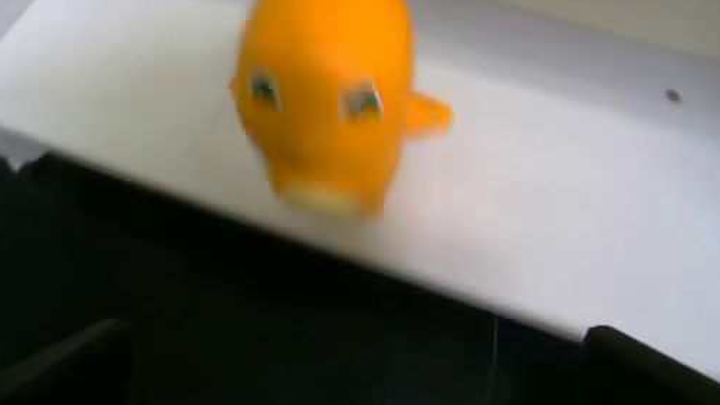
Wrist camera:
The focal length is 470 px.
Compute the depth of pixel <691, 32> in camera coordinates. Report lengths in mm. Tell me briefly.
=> The camera is 290 mm from pixel <691, 32>.
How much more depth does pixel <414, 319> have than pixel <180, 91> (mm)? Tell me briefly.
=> I'd say 44 mm.
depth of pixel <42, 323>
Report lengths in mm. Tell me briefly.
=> 301 mm, roughly.
